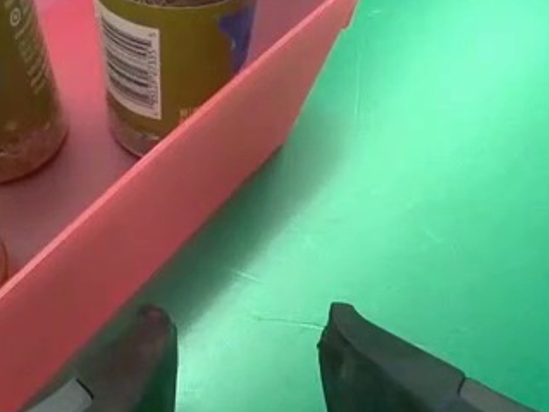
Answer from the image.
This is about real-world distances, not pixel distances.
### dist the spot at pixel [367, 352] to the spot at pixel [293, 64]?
3.4 inches.

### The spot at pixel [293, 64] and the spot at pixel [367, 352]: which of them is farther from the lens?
The spot at pixel [293, 64].

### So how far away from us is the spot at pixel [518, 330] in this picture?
6.9 inches.

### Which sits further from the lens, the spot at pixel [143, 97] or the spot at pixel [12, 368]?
The spot at pixel [143, 97].

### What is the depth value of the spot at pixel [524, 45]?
9.4 inches.

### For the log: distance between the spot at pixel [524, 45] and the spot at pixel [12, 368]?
8.8 inches.

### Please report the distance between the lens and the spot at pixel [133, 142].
7.0 inches.

